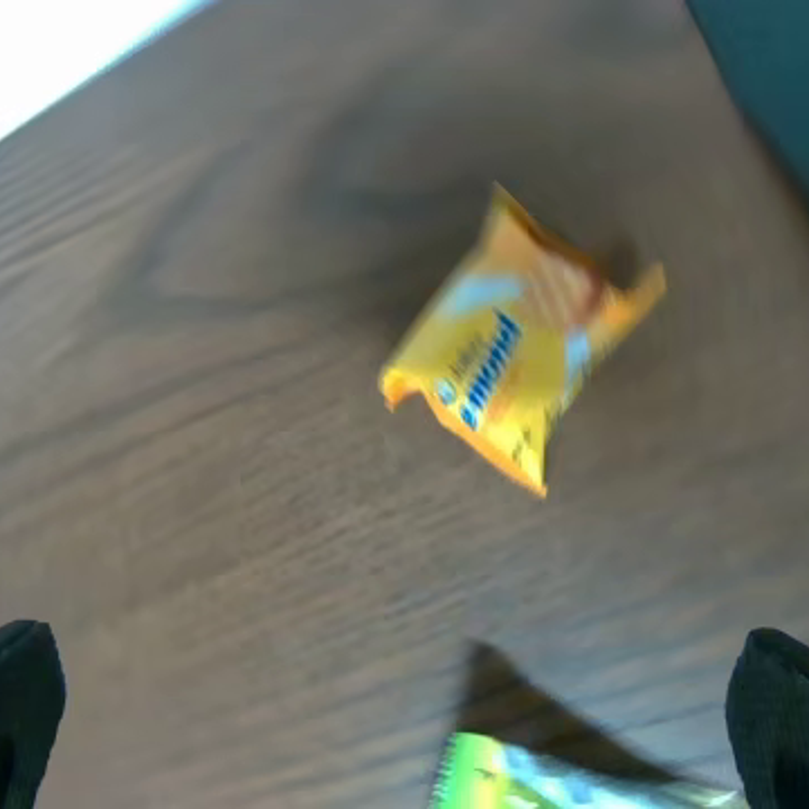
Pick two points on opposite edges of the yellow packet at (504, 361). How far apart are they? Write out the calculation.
True size ≈ 6.4 cm
Edges: (461, 436), (572, 248)
Size in the image = √((572 − 461)² + (436 − 248)²) = 218 px
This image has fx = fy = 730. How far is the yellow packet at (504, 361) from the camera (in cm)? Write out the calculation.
Distance = focal length × true size / size in the image = 730 × 6.4 / 218 = 21.4 cm
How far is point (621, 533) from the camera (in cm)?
22.2
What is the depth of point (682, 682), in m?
0.213
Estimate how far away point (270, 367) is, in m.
0.262
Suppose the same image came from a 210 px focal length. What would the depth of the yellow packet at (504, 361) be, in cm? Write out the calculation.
Distance = focal length × true size / size in the image = 210 × 6.4 / 218 = 6.2 cm
